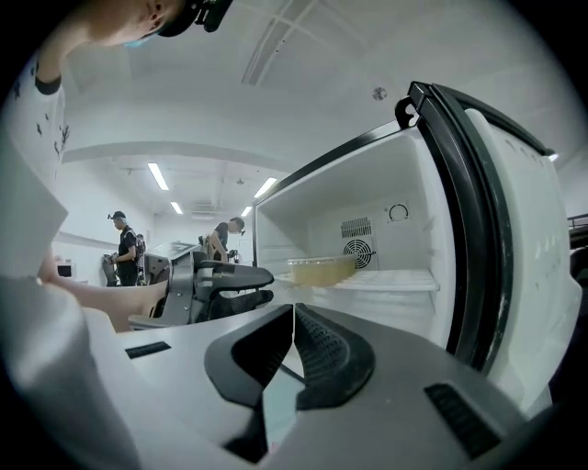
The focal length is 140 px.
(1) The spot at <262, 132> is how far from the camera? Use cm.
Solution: 136 centimetres
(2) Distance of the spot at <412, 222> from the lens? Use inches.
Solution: 10 inches
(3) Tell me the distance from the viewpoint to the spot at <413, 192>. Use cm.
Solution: 24 centimetres
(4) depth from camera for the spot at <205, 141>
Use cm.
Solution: 104 centimetres
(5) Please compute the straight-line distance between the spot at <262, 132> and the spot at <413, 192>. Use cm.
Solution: 168 centimetres
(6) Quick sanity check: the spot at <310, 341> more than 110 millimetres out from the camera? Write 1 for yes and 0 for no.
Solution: 0
